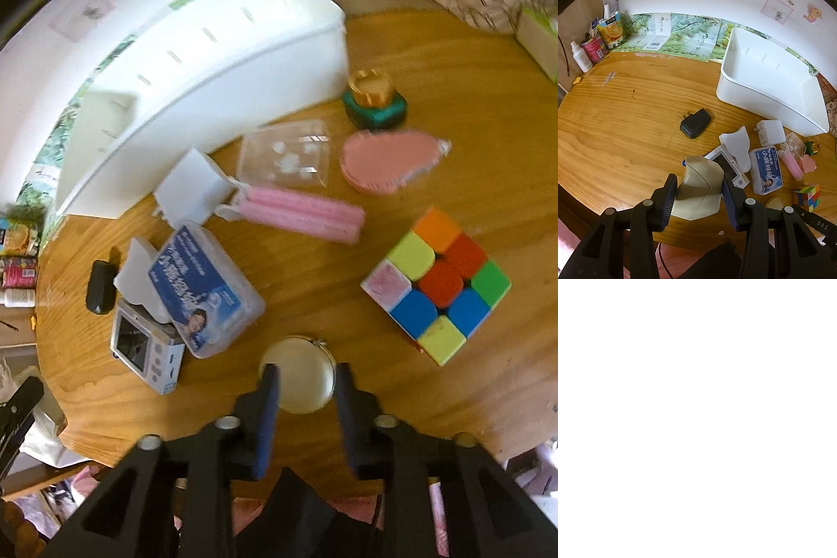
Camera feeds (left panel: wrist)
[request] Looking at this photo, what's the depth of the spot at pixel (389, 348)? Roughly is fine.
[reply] Around 16 centimetres.
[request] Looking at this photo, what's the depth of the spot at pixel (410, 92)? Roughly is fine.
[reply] Around 16 centimetres.
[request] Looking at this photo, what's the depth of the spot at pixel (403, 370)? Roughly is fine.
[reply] Around 15 centimetres.
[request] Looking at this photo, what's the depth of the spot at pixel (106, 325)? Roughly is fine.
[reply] Around 28 centimetres.
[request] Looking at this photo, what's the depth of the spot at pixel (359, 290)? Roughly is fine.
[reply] Around 17 centimetres.
